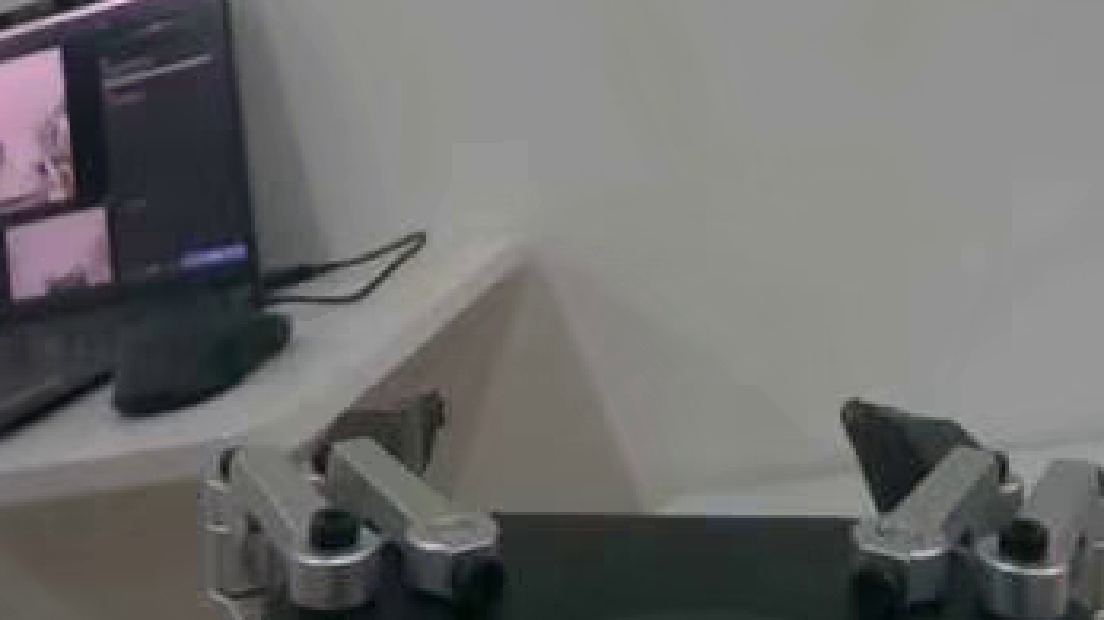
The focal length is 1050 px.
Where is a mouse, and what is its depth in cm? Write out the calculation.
Position in the image: (170, 376)
Endpoints: (112, 389), (287, 340)
Apparent size = sqrt((287 - 112)^2 + (389 - 340)^2) = 182 px
Physical size ≈ 8.7 cm
Depth = focal length * physical size / apparent size = 1050 * 8.7 / 182 = 50.2 cm
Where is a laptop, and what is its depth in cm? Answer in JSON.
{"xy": [65, 255], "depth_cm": 77.3}
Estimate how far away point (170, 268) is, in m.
0.748
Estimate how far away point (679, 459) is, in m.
0.758
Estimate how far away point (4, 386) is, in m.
0.567
